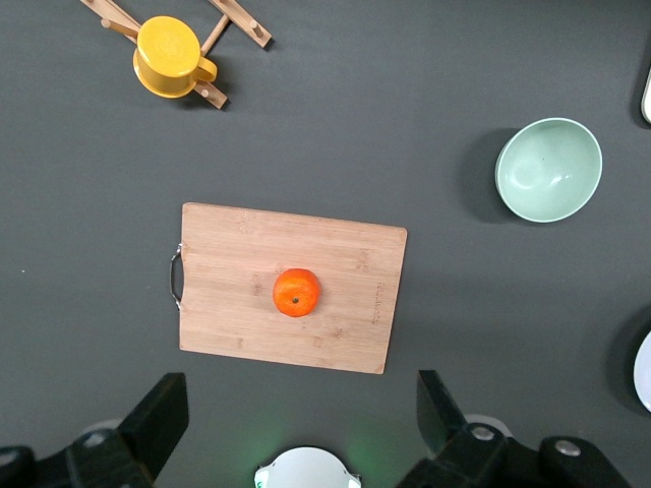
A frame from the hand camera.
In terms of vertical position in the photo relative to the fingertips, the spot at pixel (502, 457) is further down.
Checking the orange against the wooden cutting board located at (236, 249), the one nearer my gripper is the orange.
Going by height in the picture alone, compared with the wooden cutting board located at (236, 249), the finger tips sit lower.
